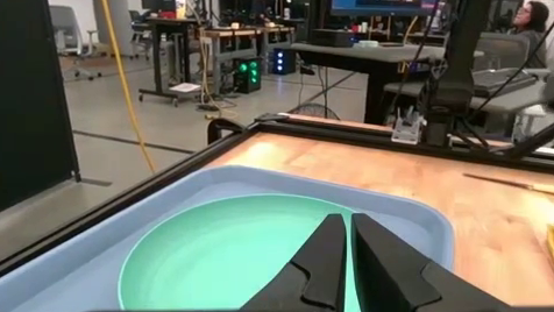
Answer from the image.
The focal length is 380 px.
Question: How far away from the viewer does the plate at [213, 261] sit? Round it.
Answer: From where the picture was taken, the plate at [213, 261] is about 0.40 m away.

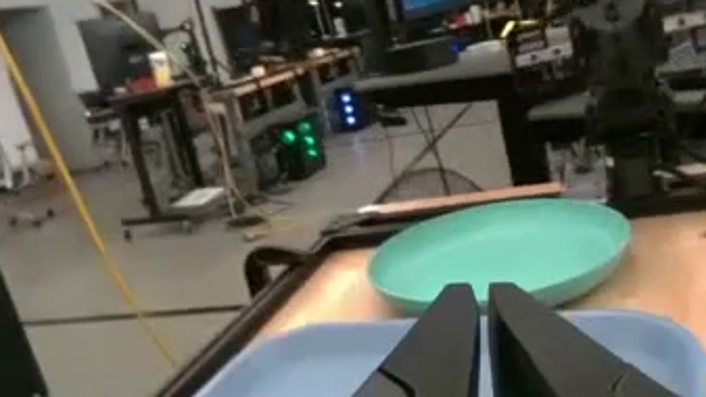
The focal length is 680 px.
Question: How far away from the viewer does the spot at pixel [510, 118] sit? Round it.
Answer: From where the picture was taken, the spot at pixel [510, 118] is about 1.27 m away.

